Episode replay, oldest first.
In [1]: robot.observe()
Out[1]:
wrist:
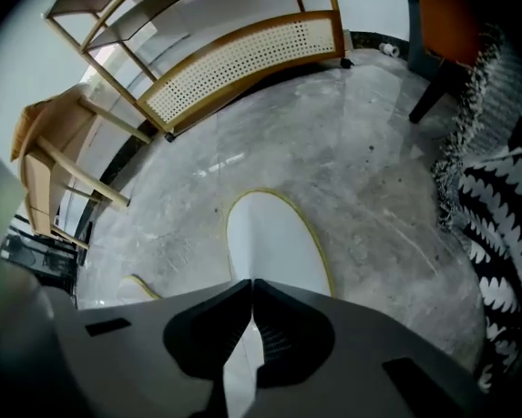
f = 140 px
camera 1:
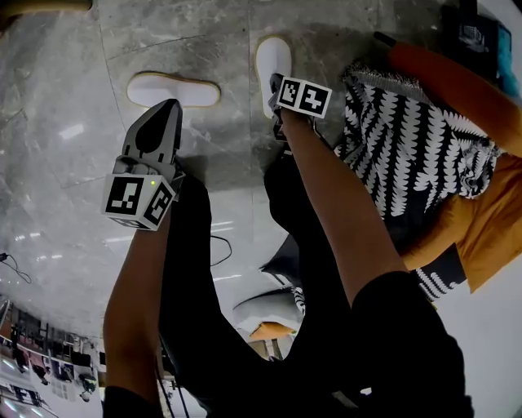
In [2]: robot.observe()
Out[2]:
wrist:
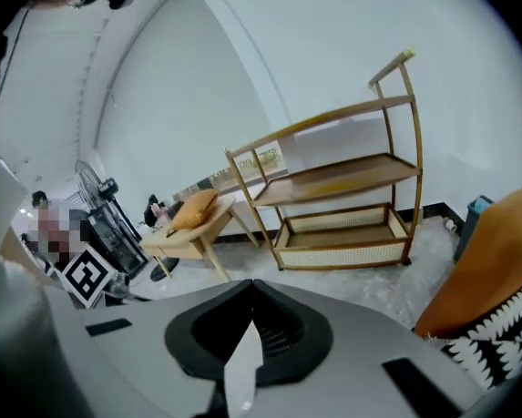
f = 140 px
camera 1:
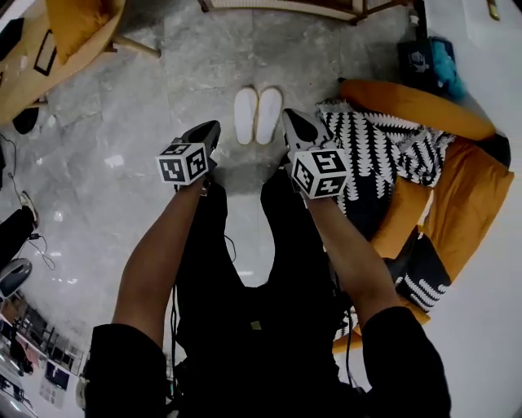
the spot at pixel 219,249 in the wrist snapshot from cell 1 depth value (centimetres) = 19.3
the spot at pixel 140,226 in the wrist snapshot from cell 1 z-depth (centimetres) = 30.0
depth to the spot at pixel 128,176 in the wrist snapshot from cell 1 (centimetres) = 54.7
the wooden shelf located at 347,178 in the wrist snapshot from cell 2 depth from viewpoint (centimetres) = 44.7
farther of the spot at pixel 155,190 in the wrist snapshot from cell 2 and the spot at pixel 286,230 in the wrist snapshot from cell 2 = spot at pixel 155,190 in the wrist snapshot from cell 2
